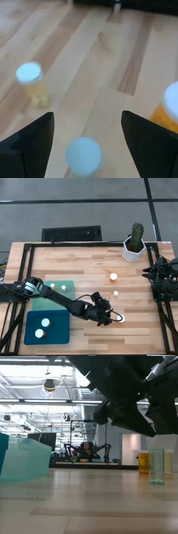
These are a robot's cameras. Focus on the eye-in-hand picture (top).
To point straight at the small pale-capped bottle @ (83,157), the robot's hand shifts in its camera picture down.
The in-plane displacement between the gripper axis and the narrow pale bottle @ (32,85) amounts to 0.053 metres left and 0.002 metres up.
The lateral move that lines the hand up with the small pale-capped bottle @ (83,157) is 0.002 metres left.
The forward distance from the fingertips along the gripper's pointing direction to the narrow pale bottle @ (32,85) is 0.065 metres.
